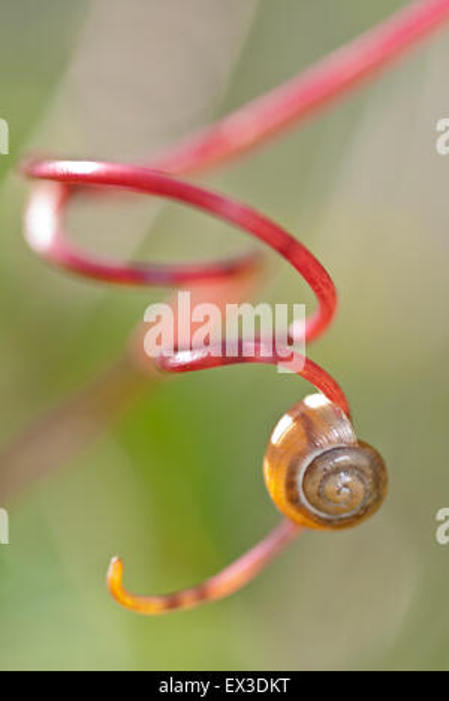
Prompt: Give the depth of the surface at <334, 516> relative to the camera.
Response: Around 0.073 m.

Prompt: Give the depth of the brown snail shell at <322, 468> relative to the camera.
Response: Around 0.072 m.

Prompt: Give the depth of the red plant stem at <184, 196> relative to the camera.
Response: Around 0.075 m.

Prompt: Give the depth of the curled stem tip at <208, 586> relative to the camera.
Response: Around 0.084 m.

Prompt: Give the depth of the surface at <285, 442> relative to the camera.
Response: Around 0.072 m.

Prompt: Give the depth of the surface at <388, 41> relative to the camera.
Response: Around 0.085 m.

